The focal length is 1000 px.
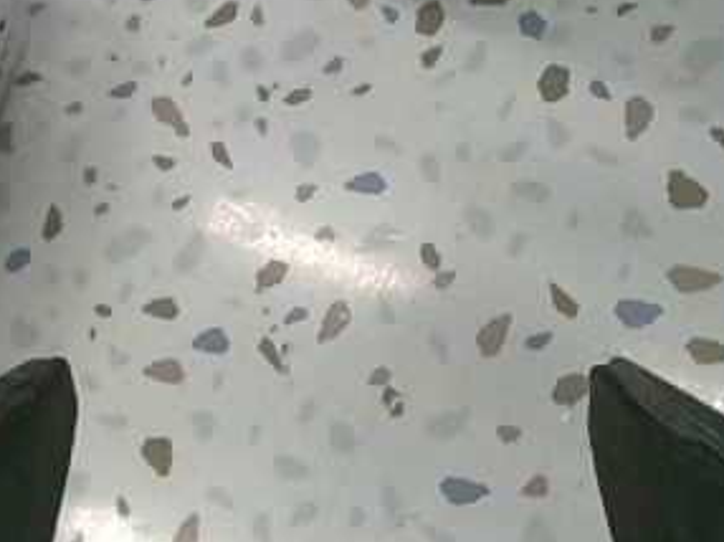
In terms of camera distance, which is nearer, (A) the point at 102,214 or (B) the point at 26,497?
(B) the point at 26,497

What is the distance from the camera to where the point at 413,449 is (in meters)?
0.42

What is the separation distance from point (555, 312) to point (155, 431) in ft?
0.62

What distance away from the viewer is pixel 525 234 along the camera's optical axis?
1.441 ft

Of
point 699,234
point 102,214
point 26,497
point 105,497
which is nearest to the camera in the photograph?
point 26,497

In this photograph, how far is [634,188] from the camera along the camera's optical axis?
0.43 meters

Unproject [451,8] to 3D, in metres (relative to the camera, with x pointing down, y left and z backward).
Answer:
(-0.127, -0.043, -0.481)

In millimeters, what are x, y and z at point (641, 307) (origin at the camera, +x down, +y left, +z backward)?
(15, -116, -416)

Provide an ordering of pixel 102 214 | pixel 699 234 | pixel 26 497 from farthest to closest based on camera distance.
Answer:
pixel 102 214, pixel 699 234, pixel 26 497

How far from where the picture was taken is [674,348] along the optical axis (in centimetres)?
40.9

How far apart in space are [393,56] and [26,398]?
0.38 m

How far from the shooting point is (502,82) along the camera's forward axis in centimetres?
46.2

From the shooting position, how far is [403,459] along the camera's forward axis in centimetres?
42.5

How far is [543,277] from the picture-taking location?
16.98 inches

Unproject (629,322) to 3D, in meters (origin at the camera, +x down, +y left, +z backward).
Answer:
(0.021, -0.110, -0.416)

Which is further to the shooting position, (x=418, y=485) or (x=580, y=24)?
(x=580, y=24)

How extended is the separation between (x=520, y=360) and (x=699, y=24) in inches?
6.74

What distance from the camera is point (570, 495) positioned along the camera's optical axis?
403mm

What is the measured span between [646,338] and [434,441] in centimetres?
9.8

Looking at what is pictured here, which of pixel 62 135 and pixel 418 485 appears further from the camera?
pixel 62 135

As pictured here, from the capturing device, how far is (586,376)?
41.5 centimetres

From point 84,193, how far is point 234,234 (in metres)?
0.09

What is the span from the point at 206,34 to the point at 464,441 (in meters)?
0.25
